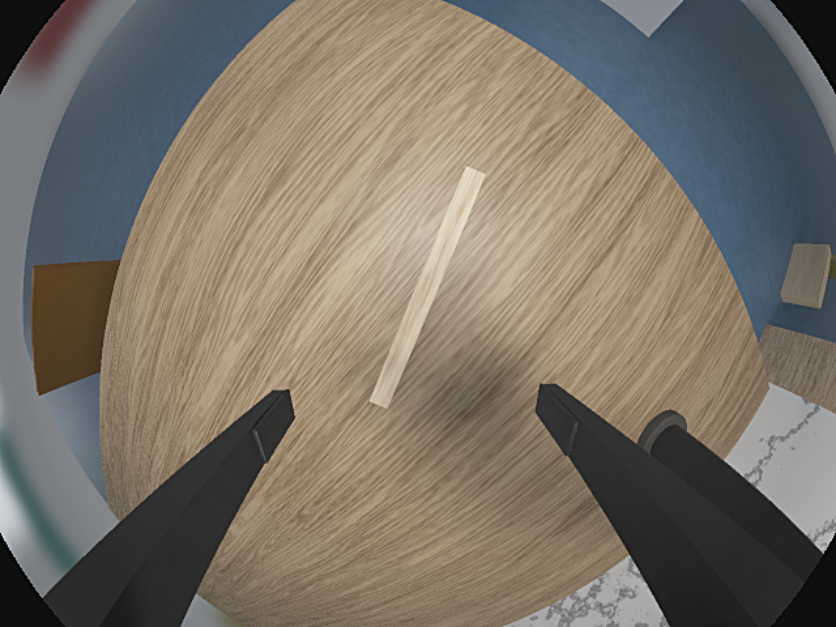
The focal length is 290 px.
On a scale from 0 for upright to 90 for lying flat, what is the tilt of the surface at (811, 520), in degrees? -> 0
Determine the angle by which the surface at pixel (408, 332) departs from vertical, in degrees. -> 90
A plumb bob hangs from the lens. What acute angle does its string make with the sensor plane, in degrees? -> 80
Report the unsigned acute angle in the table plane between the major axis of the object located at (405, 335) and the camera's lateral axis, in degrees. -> 68
